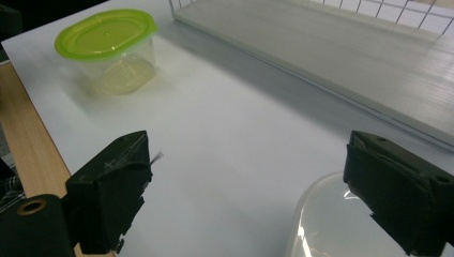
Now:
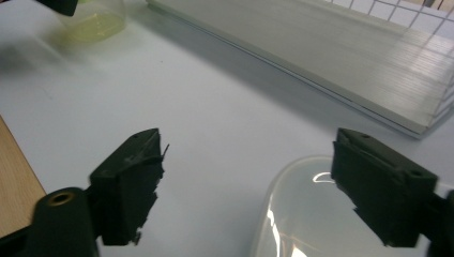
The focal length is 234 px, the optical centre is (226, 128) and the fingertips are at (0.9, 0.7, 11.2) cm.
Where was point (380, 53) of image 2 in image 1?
[410, 62]
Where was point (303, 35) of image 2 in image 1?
[327, 46]
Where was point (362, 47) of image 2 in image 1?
[390, 57]
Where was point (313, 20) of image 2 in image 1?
[337, 31]
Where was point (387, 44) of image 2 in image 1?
[417, 53]
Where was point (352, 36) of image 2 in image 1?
[380, 46]
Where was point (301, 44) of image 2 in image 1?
[325, 55]
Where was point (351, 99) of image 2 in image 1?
[379, 110]
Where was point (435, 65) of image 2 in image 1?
out of view
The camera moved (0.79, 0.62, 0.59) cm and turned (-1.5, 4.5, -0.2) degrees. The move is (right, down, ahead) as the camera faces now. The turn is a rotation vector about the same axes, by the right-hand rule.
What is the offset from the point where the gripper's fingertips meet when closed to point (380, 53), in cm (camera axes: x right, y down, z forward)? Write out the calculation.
In image 1: (410, 62)
Lens distortion: small
Without the rotation = (410, 62) rotated by (1.5, -4.5, 0.2) degrees = (383, 60)
Parallax in y = 60 - 53 = 7 px, too small to triangulate
Depth ≈ 25.3 cm
Right of the camera ≈ 16.9 cm
Down from the camera ≈ -8.2 cm
Offset = (right, down, depth) - fingertips = (16.9, -8.2, 25.3) - (0.9, 0.7, 11.2) = (16.0, -8.9, 14.1) cm
Would the fingertips close on that exact spot? no
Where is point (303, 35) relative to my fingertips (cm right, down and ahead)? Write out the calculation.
In image 1: (327, 46)
Lens distortion: small
Without the rotation = (327, 46) rotated by (1.5, -4.5, 0.2) degrees = (307, 42)
Parallax in y = 42 - 35 = 7 px, too small to triangulate
Depth ≈ 27.5 cm
Right of the camera = (x - centre x) · depth / focal length = (303 - 226) · 27.5 / 234 = 9.0 cm
Down from the camera = (y - centre y) · depth / focal length = (35 - 128) · 27.5 / 234 = -10.9 cm
Offset = (right, down, depth) - fingertips = (9.0, -10.9, 27.5) - (0.9, 0.7, 11.2) = (8.1, -11.6, 16.3) cm
Would the fingertips close on that exact spot? no
